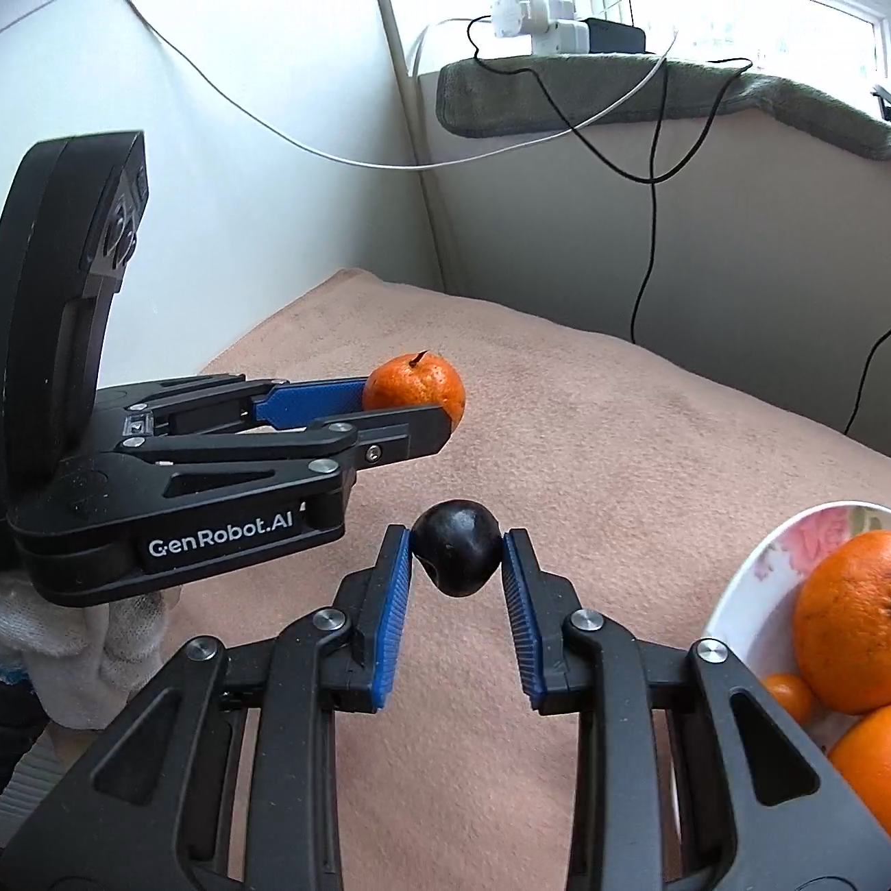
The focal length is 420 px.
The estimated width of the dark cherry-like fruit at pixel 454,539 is 1 inch.
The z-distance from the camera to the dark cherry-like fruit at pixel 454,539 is 4 inches.
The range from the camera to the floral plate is 5 inches.
